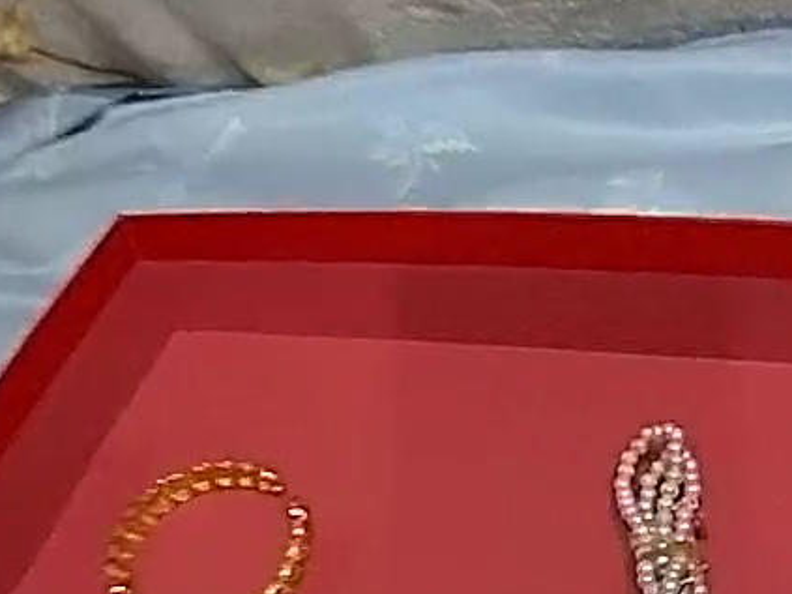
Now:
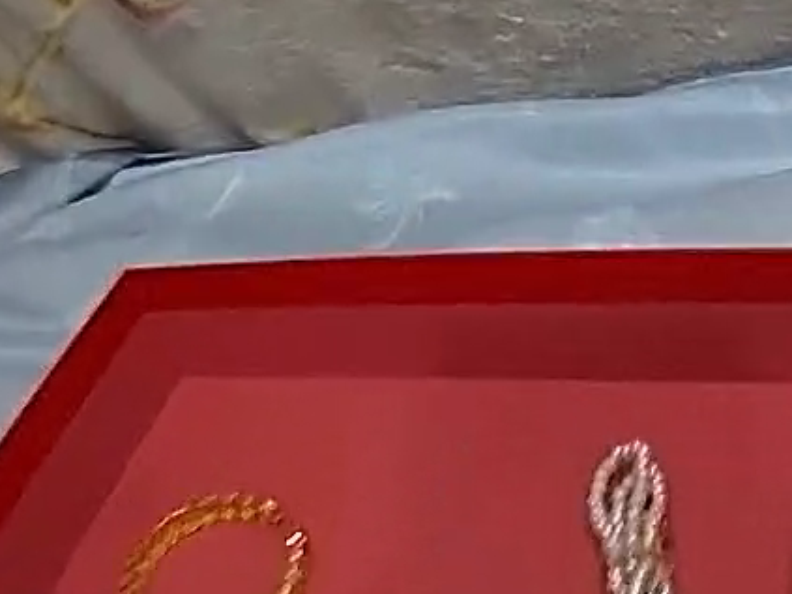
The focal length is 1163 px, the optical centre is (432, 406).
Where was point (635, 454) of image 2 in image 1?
[667, 437]
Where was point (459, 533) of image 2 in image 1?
[475, 513]
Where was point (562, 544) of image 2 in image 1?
[588, 531]
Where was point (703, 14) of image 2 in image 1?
out of view
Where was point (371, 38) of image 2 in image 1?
out of view
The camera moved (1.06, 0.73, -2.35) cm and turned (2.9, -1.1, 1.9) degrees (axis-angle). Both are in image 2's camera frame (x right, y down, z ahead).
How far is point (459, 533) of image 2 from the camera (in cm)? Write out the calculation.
In image 1: (475, 513)
Lens distortion: small
Without the rotation = (475, 513) rotated by (-2.9, 1.1, -1.9) degrees = (502, 571)
Shift in x = 502 - 459 = 43 px
Pixels from centre = 502 - 432 = 70 px
Depth = (focal length * move right - pixels from centre * move ahead) / shift = (1163 * 1.06 - 70 * (-2.35)) / 43 = (1232.78 - (-164.5)) / 43 = 1397.28 / 43 = 32.5 cm
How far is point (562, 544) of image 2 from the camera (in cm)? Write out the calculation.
In image 1: (588, 531)
Lens distortion: small
Without the rotation = (588, 531) rotated by (-2.9, 1.1, -1.9) degrees = (617, 586)
Shift in x = 617 - 562 = 55 px
Pixels from centre = 617 - 432 = 185 px
Depth = (focal length * move right - pixels from centre * move ahead) / shift = (1163 * 1.06 - 185 * (-2.35)) / 55 = (1232.78 - (-434.75)) / 55 = 1667.53 / 55 = 30.3 cm
